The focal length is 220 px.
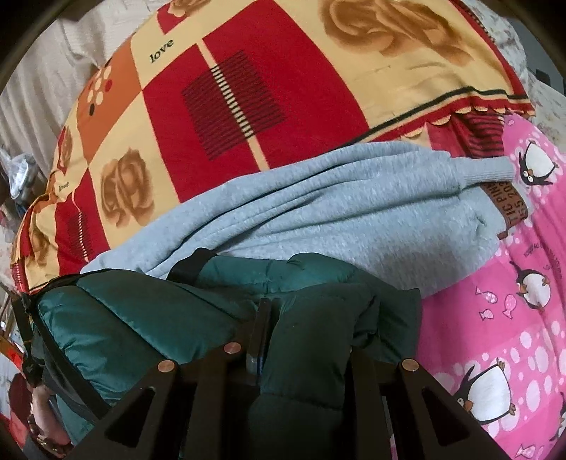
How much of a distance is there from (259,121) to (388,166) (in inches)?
6.27

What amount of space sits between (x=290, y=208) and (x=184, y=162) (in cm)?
17.6

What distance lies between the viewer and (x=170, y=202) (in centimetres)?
29.9

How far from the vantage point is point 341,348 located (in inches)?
3.15

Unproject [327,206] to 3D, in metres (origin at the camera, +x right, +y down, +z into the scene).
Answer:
(0.042, -0.044, 0.215)

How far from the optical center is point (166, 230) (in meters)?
0.279

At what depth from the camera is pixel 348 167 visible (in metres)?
0.208

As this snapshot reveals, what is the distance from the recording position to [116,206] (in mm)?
341

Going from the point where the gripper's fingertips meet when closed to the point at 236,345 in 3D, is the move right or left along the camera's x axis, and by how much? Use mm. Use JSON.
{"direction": "left", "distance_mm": 21}

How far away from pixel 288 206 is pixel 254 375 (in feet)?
0.612

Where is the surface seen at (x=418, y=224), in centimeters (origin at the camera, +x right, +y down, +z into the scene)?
(11.7, -2.3, 16.6)

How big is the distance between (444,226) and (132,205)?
454 mm

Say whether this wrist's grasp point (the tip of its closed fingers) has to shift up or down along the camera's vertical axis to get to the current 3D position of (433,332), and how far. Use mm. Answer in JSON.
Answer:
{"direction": "down", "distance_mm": 20}

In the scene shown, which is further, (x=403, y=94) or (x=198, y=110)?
(x=198, y=110)

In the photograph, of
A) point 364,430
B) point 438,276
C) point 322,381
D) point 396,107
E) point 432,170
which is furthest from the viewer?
point 396,107

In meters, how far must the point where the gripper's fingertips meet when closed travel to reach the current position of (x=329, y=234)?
0.111

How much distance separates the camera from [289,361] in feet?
0.239

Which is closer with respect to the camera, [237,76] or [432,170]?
[432,170]

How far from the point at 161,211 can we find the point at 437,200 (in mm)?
371

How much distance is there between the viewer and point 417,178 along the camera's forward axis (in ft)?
0.521

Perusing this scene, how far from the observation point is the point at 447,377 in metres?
0.092

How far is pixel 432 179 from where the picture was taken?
0.496 ft

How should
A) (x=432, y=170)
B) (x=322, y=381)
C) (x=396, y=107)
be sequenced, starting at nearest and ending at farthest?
(x=322, y=381)
(x=432, y=170)
(x=396, y=107)

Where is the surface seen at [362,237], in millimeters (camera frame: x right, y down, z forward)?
(71, -12, 193)

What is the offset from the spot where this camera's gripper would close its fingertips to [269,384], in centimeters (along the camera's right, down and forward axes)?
(-0.7, 1.0, -6.3)

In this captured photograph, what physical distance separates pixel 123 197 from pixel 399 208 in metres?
0.448
